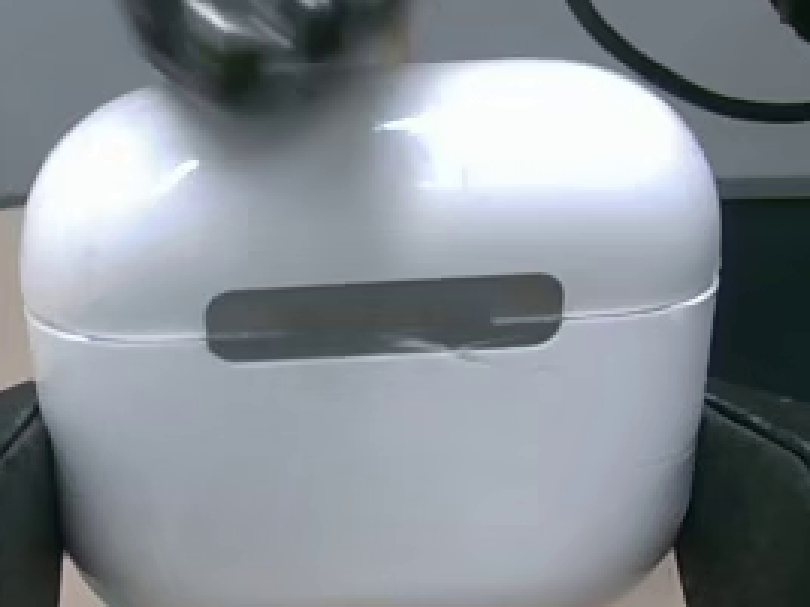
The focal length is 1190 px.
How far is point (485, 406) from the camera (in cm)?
8.3
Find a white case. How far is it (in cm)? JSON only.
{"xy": [424, 442], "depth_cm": 8.4}
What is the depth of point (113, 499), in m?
0.087
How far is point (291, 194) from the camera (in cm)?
8.0
